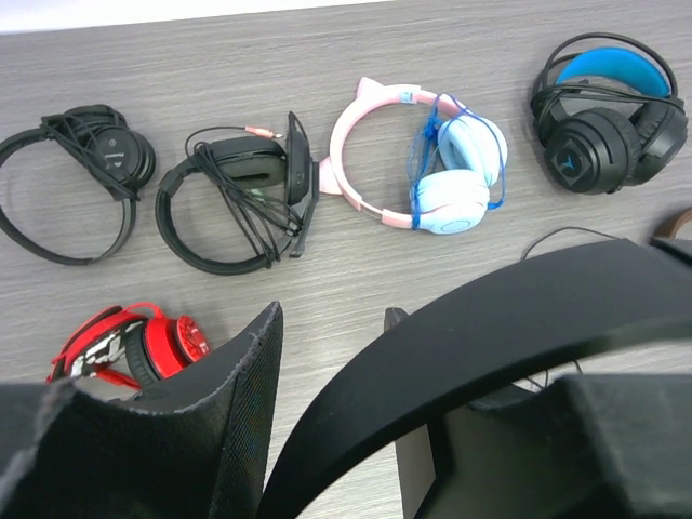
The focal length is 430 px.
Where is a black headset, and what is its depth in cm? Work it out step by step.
Pixel: (241, 164)
Edge pixels: (156, 214), (318, 183)
Apparent span = sqrt((318 - 156)^2 + (214 - 183)^2) = 165 px
True span: about 17.9 cm
Depth = focal length * true span / apparent span = 430 * 17.9 / 165 = 46.6 cm
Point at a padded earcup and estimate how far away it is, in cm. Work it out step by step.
Pixel: (471, 143)
Edge pixels: (439, 132), (506, 160)
Apparent span = sqrt((506 - 439)^2 + (160 - 132)^2) = 73 px
True span: about 8.2 cm
Depth = focal length * true span / apparent span = 430 * 8.2 / 73 = 48.3 cm
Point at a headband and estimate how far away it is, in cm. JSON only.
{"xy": [373, 96], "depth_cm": 52.6}
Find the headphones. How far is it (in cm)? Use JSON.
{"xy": [599, 150], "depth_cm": 45.9}
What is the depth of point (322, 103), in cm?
54.7
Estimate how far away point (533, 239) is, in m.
0.529
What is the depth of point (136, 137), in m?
0.457
